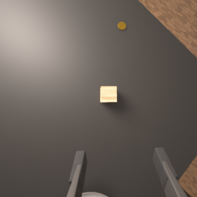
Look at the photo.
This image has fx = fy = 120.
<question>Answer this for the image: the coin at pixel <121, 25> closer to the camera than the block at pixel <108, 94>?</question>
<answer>No</answer>
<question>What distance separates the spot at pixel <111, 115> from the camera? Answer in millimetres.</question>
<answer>264 mm</answer>
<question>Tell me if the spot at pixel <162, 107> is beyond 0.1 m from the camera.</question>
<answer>Yes</answer>
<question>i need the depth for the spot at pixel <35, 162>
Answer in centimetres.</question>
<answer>25.5 cm</answer>
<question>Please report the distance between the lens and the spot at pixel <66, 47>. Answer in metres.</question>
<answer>0.268 m</answer>
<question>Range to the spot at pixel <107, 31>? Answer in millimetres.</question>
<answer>273 mm</answer>
